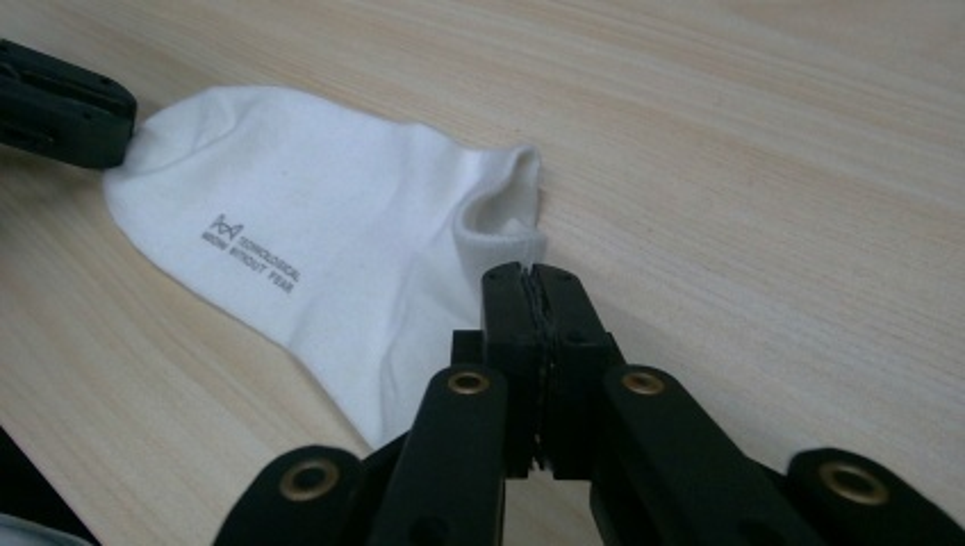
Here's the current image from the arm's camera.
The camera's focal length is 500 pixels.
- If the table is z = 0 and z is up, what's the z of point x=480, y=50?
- approximately 0.0 inches
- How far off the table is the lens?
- approximately 5.0 inches
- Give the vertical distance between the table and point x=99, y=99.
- approximately 0.9 inches
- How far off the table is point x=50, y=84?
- approximately 1.2 inches
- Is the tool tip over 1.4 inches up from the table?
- no
